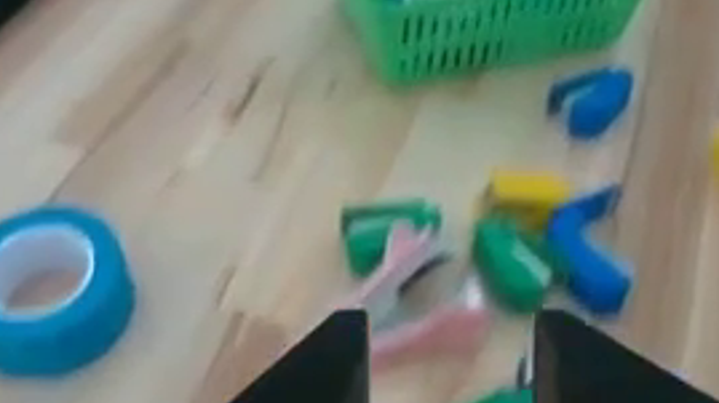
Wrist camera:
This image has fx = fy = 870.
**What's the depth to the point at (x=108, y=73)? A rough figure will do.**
43 cm.

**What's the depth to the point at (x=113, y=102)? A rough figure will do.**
41 cm.

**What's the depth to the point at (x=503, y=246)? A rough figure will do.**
33 cm.

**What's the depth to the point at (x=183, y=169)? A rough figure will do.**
38 cm.

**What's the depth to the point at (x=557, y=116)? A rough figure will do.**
40 cm.

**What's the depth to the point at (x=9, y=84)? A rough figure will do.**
42 cm.

